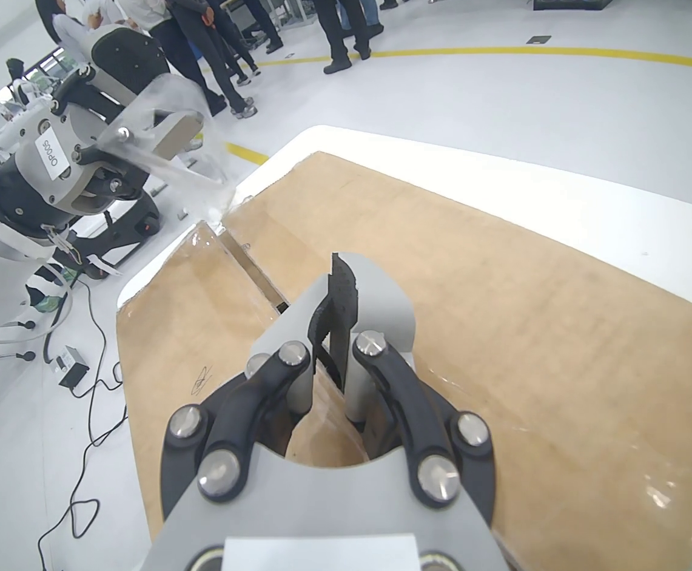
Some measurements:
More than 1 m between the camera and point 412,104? Yep
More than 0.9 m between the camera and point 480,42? Yep
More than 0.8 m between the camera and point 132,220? Yep
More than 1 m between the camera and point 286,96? Yep
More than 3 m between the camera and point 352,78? Nope
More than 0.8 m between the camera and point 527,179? Nope
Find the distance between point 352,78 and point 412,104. ~0.84 m
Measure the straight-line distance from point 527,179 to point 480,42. ~2.46 m
